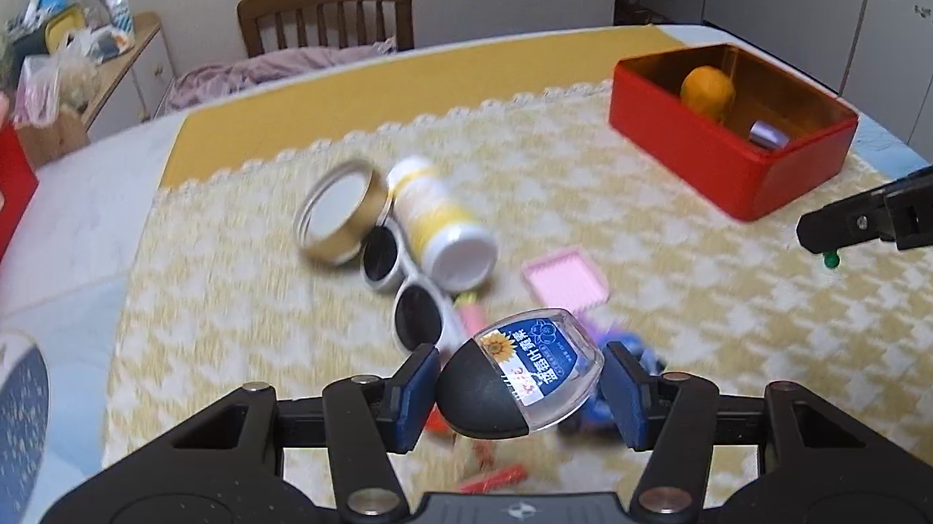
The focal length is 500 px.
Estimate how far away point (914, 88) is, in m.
1.501
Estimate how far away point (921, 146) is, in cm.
155.2
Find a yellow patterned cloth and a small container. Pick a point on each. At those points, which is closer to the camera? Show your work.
Yellow patterned cloth: at (914, 343), depth ≈ 26.5 cm
Small container: at (530, 367), depth ≈ 14.5 cm
Compare the depths: 14.5 < 26.5
Closer to the camera: small container
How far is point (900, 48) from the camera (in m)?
1.494
